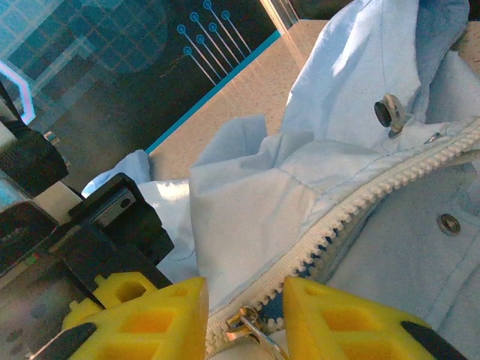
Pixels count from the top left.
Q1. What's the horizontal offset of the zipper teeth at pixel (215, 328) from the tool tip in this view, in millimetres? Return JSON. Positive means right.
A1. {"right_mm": -11}

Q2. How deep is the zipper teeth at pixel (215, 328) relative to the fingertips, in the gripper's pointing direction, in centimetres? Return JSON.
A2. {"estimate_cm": 0.8}

